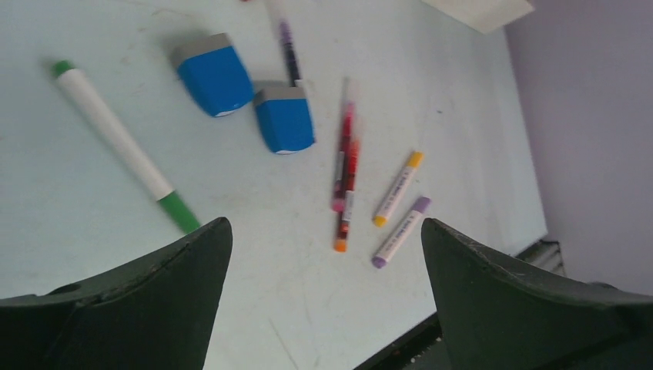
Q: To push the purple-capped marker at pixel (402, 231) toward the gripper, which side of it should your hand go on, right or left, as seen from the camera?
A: right
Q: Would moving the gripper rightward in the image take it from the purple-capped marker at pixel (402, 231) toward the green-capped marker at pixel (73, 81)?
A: no
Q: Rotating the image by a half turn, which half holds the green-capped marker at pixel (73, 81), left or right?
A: right
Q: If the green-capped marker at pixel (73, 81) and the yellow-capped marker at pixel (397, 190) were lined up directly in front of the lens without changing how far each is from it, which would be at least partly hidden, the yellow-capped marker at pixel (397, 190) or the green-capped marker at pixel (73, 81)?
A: the yellow-capped marker
